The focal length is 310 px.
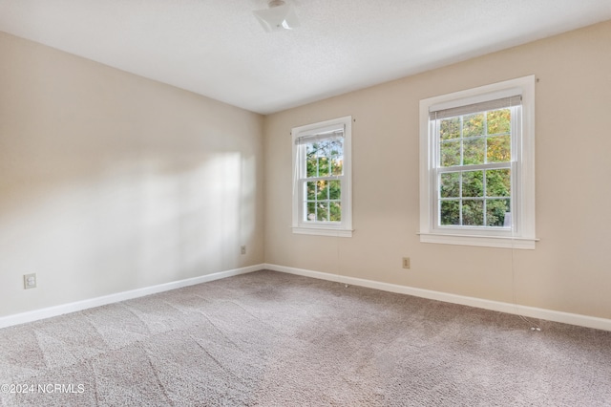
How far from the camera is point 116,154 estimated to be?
3232 millimetres

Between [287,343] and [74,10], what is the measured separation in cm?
290

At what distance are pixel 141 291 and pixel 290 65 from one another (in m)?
2.90

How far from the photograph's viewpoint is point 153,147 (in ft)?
11.6

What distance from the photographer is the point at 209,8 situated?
2246 millimetres

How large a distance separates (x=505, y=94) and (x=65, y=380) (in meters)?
3.94

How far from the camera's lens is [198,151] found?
399cm

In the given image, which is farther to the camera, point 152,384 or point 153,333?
point 153,333

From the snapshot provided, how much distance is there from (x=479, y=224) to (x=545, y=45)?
1650mm

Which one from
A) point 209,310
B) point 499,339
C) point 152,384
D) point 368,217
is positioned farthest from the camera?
point 368,217

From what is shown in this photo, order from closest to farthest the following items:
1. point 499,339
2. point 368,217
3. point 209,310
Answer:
point 499,339, point 209,310, point 368,217

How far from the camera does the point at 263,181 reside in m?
4.91

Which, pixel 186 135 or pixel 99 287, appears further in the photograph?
pixel 186 135

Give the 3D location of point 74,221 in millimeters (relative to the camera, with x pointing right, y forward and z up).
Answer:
(-2183, 2926, -167)

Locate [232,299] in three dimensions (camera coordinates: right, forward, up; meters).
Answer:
(-0.78, 3.28, -1.02)

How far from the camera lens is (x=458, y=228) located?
313cm

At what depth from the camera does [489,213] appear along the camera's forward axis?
2.98 meters

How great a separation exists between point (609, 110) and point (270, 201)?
3.86 m

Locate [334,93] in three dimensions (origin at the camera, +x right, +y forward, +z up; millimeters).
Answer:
(374, 3967, 1416)

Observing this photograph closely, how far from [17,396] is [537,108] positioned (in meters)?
4.12

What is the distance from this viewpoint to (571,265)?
2.56 meters

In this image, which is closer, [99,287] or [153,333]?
[153,333]

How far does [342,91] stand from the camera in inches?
154
